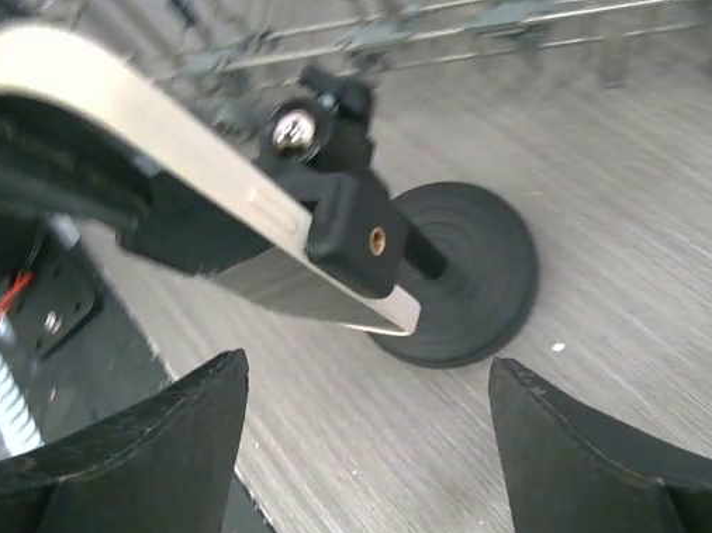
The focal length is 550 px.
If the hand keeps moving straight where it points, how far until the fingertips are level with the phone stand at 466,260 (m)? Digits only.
0.138

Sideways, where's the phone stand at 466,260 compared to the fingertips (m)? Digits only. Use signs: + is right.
0.054

